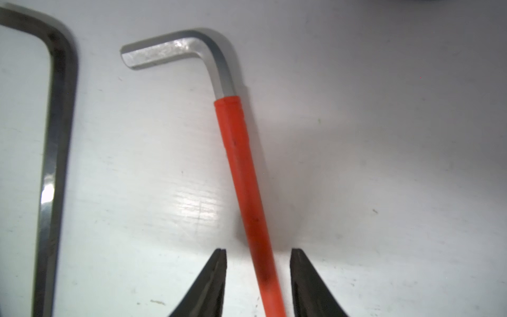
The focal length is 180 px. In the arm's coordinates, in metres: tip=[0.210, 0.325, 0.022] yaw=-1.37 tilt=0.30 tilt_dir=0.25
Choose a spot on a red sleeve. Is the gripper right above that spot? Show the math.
Red sleeve: at (246, 178)
Going straight down, the gripper lands at: (255, 253)
Offset right in the picture ≈ -0.005 m
Offset up in the picture ≈ 0.040 m
Picture right, in the arm's axes = (cos(yaw), sin(yaw)) = (cos(-1.37), sin(-1.37)) = (0.199, -0.980)
Picture up, in the arm's axes = (-sin(yaw), cos(yaw)) = (0.980, 0.199)
Move = offset right × picture right + offset up × picture up = -0.005 × (0.199, -0.980) + 0.040 × (0.980, 0.199) = (0.038, 0.013) m
Goal = tip + move = (0.210, 0.325) + (0.038, 0.013) = (0.248, 0.338) m
Distance to move = √(0.038² + 0.013²) = 0.040 m
Lined up (within 0.02 m)? 0.040 ≥ 0.02, so no
